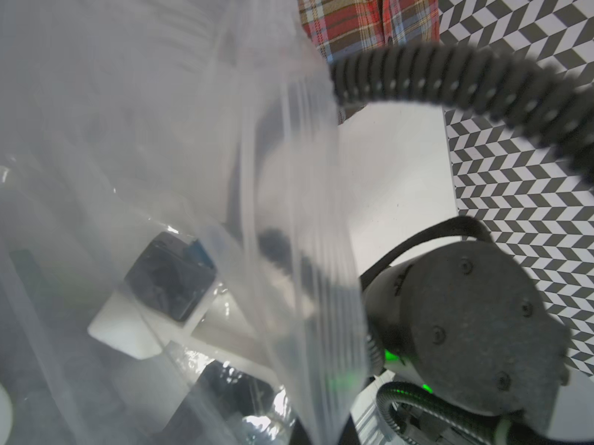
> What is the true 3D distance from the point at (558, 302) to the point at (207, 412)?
73.6 cm
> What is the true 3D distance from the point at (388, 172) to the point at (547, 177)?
32.4 cm
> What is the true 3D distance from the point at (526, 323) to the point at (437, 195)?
49.1 cm
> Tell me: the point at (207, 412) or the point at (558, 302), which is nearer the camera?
The point at (207, 412)
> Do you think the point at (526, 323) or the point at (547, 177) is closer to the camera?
The point at (526, 323)
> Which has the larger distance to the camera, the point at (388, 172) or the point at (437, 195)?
The point at (437, 195)
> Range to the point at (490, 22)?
41.4 cm
